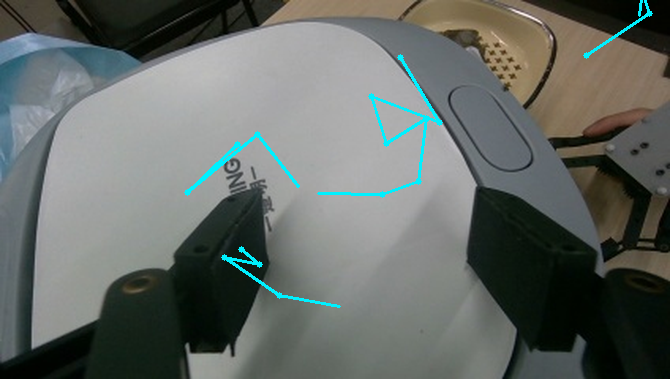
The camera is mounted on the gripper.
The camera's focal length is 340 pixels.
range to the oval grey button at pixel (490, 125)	12.9 cm.
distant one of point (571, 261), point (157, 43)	Point (157, 43).
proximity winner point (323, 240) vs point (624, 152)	Point (323, 240).
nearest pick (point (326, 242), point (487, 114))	Point (326, 242).
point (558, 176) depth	12.2 cm.
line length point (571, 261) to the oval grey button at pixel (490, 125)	7.9 cm.
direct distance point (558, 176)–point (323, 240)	9.1 cm.
